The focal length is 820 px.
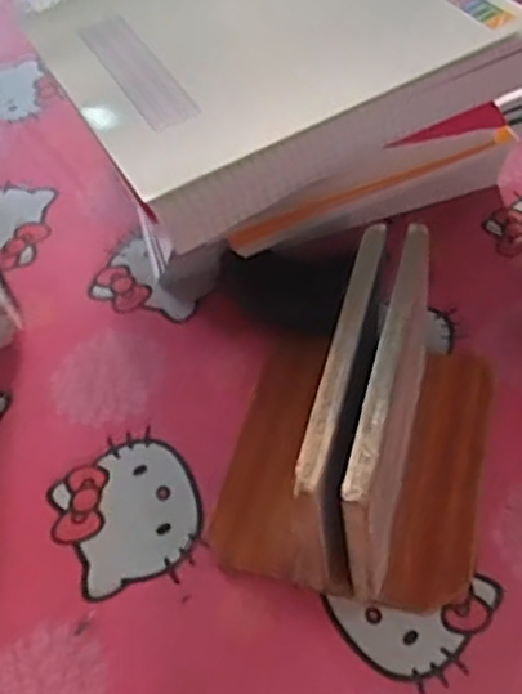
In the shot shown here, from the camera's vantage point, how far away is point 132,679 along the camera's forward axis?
1.371 feet

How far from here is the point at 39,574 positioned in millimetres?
452

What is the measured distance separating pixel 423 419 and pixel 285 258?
148 mm

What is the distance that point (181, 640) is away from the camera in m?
0.423

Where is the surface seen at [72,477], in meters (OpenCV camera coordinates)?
(-0.101, 0.070, 0.482)

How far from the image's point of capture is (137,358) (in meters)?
0.521

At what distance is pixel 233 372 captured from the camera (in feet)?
1.640

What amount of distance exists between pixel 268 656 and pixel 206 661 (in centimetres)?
2.9

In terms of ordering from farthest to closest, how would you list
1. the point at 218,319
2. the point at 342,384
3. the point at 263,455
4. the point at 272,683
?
the point at 218,319 > the point at 263,455 > the point at 272,683 > the point at 342,384

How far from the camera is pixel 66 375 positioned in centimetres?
52.5

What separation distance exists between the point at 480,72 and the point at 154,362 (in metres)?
0.260

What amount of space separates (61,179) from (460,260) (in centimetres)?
30.3

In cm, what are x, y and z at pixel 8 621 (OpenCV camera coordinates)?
(-12.1, 13.2, 44.2)

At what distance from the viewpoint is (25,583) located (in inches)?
17.77

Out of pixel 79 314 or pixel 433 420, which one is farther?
pixel 79 314

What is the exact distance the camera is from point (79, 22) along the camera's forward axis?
0.483 m

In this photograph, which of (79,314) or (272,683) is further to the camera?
(79,314)

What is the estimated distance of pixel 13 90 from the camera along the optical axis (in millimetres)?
689

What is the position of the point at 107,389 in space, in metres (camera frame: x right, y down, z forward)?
(-0.089, 0.023, 0.513)

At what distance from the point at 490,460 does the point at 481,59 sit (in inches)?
8.81

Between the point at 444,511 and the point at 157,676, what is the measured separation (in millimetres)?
159

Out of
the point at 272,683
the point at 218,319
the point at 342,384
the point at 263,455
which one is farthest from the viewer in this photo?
the point at 218,319

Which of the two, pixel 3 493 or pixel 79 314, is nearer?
pixel 3 493
